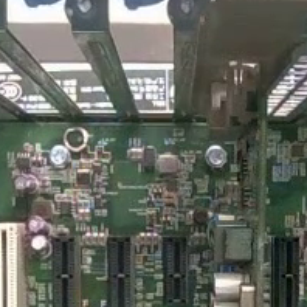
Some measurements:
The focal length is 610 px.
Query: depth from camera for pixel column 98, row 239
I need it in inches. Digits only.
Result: 9.1
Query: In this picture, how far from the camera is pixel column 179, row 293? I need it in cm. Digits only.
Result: 22.4
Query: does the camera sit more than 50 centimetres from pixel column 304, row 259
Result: no
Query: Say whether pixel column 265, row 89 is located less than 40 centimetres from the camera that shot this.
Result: yes
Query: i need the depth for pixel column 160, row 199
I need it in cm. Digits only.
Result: 23.2
